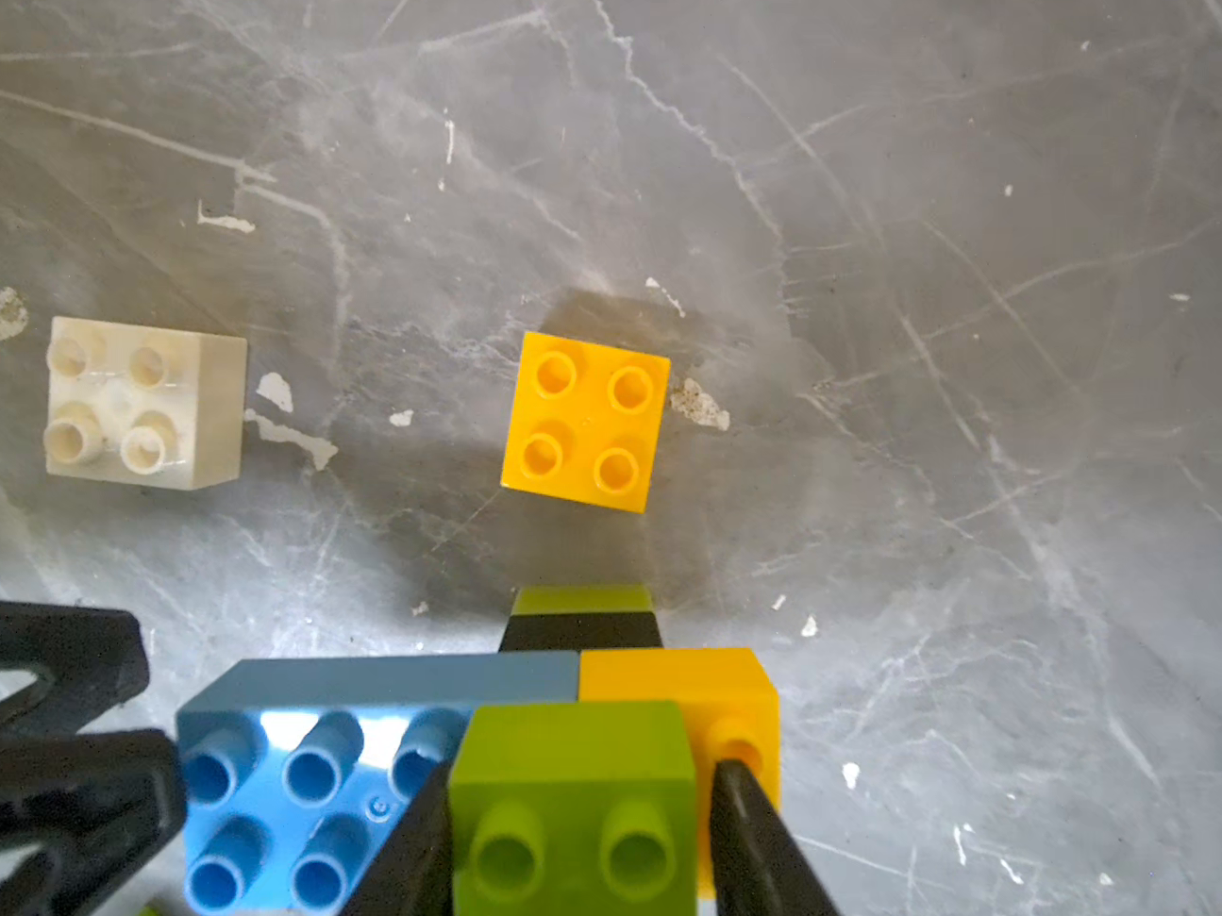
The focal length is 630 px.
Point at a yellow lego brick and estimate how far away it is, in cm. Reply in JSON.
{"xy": [588, 390], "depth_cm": 13.3}
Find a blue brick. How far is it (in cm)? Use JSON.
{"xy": [310, 743], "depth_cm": 9.8}
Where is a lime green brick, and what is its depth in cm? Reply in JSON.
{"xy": [575, 782], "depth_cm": 7.7}
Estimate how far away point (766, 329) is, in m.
0.152
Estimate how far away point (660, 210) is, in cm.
15.0
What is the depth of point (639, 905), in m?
0.076
